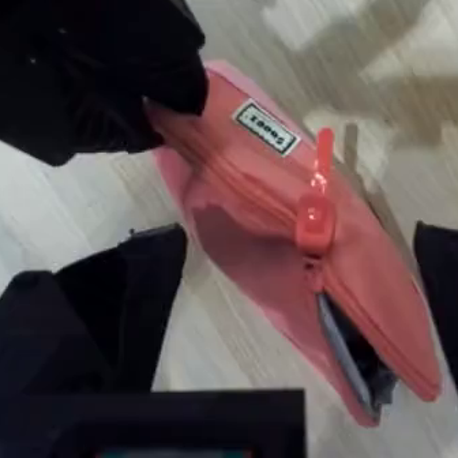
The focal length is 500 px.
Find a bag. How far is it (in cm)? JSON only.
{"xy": [284, 226], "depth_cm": 23.8}
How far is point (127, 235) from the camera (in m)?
0.342
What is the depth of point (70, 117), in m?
0.199
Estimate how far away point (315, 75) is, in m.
0.303
